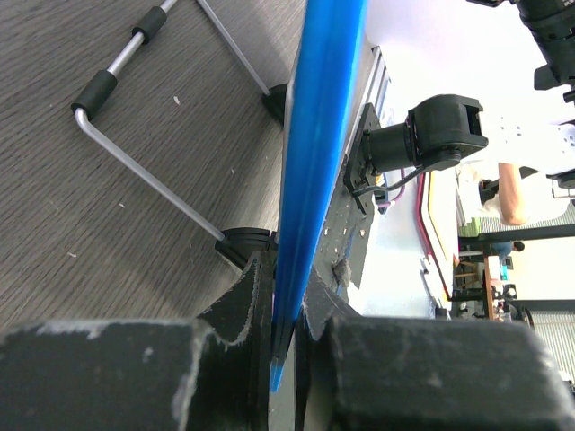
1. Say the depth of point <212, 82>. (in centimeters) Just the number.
24.3
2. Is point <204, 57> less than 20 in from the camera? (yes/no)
Yes.
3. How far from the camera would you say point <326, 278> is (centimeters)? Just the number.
36.1
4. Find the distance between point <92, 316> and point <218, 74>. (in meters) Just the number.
0.178
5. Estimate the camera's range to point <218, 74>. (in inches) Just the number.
9.8
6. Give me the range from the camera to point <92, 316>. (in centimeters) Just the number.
15.3
